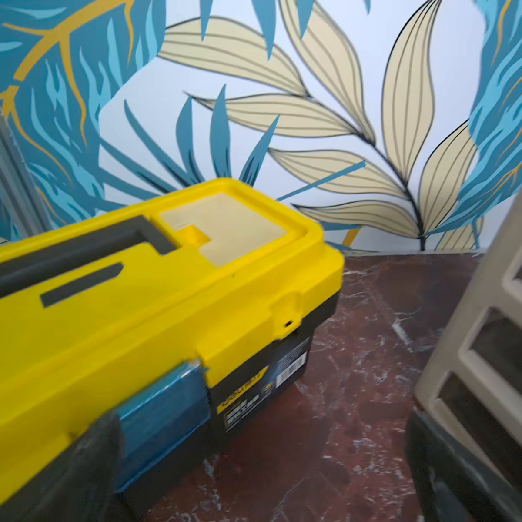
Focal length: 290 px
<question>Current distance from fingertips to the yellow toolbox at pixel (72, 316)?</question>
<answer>Close to 12.7 centimeters.</answer>
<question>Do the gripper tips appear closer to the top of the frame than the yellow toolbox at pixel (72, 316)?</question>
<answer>No.</answer>
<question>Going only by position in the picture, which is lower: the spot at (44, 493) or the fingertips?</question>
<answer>In the picture, the spot at (44, 493) appears lower than the fingertips.</answer>
